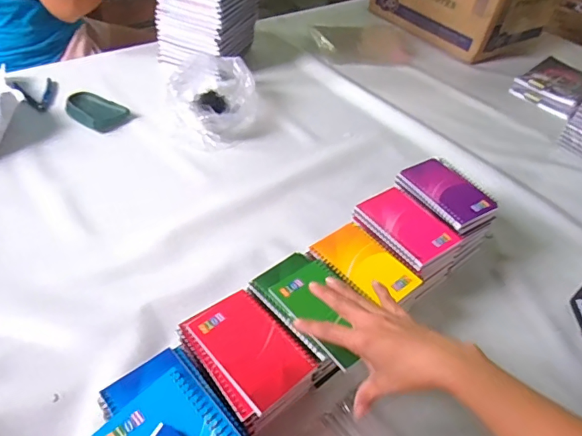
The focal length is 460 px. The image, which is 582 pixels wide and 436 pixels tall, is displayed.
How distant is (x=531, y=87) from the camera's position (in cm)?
108.6

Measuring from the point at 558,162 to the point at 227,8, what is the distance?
0.743m

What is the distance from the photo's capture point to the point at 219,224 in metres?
0.724

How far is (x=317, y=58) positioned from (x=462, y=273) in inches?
25.50

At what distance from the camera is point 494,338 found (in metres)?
0.615

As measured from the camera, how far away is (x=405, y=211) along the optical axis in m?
0.647

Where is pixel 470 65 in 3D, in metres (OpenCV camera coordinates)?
(0.450, -0.380, 1.146)

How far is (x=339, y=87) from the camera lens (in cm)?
103.5

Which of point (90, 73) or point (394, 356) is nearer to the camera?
point (394, 356)

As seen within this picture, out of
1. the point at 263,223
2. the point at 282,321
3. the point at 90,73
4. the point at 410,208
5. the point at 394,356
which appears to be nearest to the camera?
the point at 394,356

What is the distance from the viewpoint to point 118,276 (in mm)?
628

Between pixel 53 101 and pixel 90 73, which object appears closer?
pixel 53 101

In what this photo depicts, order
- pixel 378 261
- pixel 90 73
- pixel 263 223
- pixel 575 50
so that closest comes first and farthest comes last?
1. pixel 378 261
2. pixel 263 223
3. pixel 90 73
4. pixel 575 50

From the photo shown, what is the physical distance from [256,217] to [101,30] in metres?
0.868

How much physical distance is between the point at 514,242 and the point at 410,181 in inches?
8.74

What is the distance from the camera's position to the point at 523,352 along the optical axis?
1.980 feet

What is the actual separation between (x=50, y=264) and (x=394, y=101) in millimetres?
744

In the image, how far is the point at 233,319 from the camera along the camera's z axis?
524mm

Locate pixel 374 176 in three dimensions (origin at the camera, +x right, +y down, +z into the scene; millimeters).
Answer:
(153, -76, 838)

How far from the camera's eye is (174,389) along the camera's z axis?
371mm

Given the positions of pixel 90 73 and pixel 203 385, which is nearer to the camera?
pixel 203 385

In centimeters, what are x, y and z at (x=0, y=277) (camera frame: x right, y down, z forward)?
(-38.6, 7.9, 60.9)

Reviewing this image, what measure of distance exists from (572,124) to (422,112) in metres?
0.295
